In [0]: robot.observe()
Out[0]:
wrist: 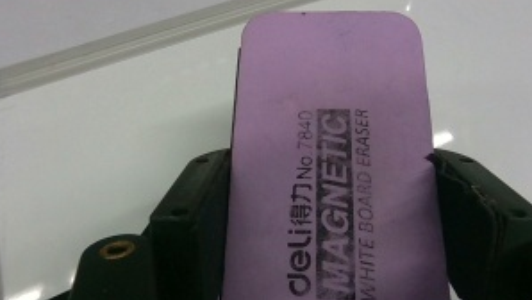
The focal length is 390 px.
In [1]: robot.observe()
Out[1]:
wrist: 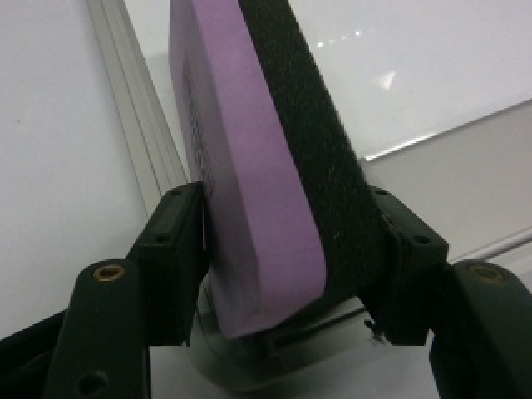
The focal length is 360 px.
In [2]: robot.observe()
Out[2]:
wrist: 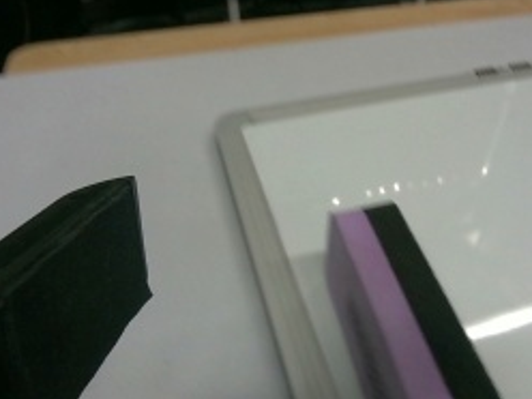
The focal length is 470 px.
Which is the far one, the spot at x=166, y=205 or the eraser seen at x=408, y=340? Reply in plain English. It's the spot at x=166, y=205.
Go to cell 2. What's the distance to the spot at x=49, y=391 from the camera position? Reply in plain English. I'd say 70 millimeters.
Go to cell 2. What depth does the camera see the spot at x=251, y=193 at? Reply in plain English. 270 millimeters from the camera.
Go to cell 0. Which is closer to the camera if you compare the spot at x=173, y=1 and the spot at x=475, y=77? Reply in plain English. The spot at x=475, y=77 is nearer the lens.
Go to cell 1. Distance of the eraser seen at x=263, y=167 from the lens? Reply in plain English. That's 72 millimeters.
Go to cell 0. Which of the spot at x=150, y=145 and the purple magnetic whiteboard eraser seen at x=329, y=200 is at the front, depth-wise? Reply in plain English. The purple magnetic whiteboard eraser seen at x=329, y=200, I think.
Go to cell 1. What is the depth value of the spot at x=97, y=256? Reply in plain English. Depth: 130 millimeters.
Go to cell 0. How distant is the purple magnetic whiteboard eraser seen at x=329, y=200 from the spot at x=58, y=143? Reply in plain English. 145 millimeters
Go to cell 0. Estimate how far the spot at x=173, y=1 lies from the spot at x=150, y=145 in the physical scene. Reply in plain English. Looks like 101 millimeters.
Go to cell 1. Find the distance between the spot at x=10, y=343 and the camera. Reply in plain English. 58 millimeters, roughly.
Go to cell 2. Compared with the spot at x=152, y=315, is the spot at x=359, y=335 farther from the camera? No.
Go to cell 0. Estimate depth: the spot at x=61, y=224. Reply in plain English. I'd say 162 millimeters.
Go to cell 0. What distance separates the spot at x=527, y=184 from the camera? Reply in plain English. It's roughly 158 millimeters from the lens.
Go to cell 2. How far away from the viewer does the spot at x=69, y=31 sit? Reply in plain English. It's 1551 millimeters away.
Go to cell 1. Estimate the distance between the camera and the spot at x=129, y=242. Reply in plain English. I'd estimate 132 millimeters.
